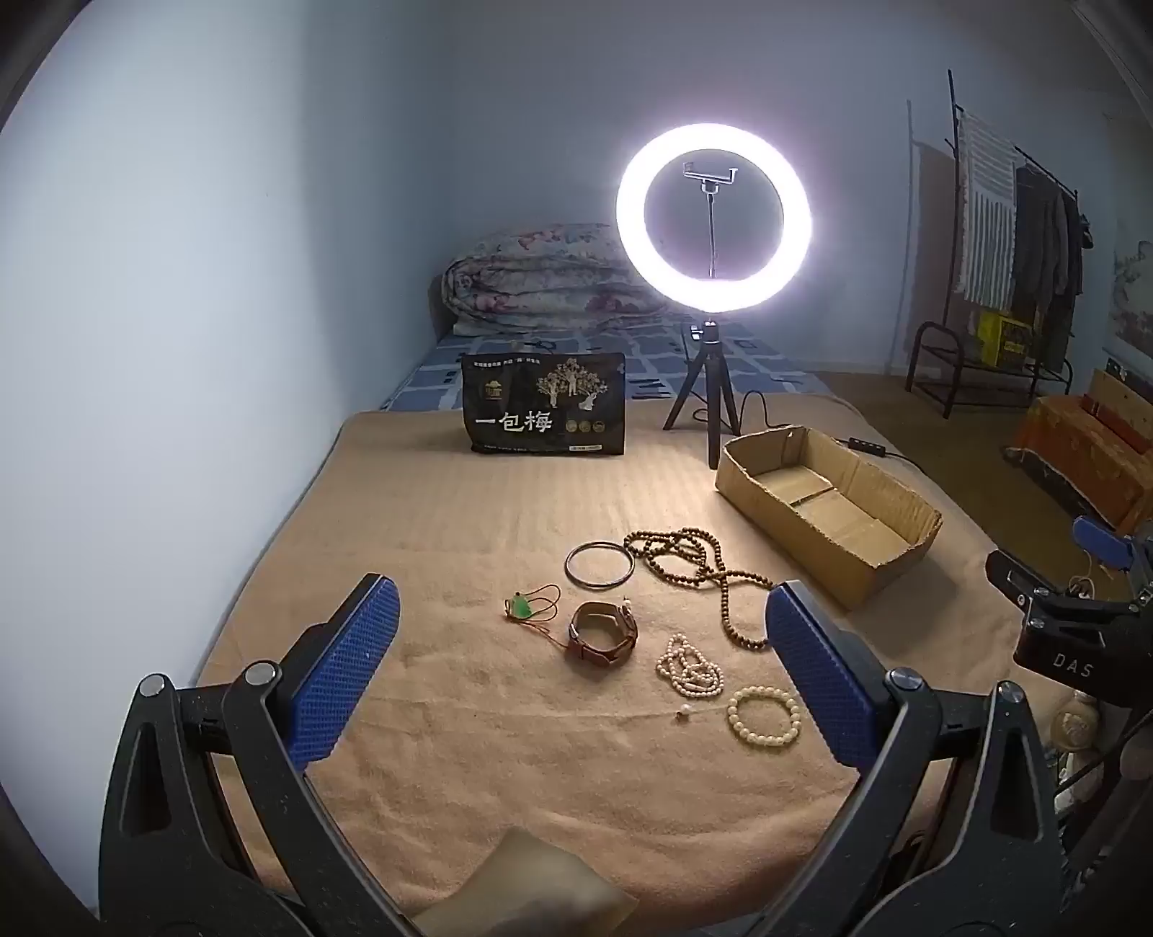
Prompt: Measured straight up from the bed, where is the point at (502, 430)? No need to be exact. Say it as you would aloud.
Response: thirty-six millimetres

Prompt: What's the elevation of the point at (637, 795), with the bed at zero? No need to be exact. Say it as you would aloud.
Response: zero millimetres

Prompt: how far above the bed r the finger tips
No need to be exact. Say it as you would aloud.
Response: two hundred twenty-six millimetres

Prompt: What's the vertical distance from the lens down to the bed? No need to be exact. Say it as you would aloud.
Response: three hundred twenty-one millimetres

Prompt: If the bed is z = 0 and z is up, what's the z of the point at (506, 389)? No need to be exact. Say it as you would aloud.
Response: ninety-four millimetres

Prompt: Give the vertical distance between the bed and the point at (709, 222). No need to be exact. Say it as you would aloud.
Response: three hundred thirty millimetres

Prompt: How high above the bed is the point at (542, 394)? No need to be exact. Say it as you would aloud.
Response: eighty-seven millimetres

